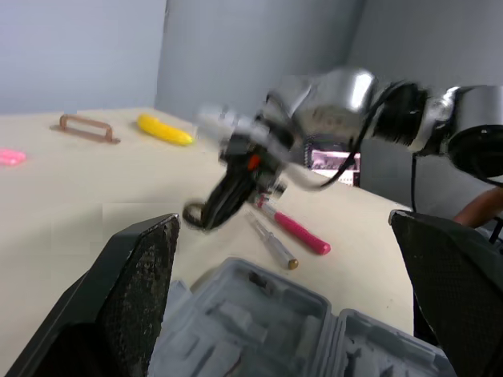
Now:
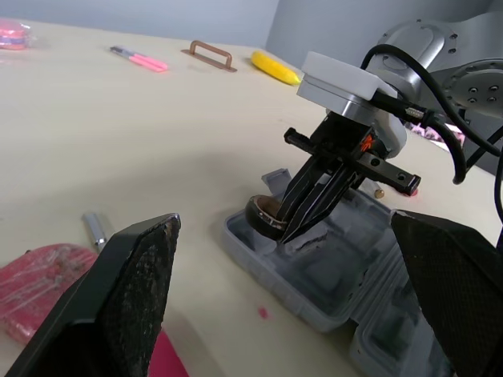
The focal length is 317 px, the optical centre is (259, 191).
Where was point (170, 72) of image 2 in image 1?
[32, 161]
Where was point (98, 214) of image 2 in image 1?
out of view
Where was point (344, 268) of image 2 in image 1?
out of view
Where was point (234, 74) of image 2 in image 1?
[117, 146]
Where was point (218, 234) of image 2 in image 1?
out of view
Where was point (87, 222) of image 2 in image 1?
out of view
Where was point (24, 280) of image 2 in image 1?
out of view
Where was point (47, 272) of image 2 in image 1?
out of view
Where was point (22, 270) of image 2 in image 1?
out of view
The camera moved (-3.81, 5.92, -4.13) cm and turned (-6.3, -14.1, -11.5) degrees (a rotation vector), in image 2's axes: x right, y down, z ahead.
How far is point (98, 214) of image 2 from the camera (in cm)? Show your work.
Same point in image 1: out of view, so can't triangulate
Depth: about 24.2 cm
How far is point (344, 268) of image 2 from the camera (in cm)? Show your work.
Same point in image 1: out of view, so can't triangulate
Depth: about 26.2 cm
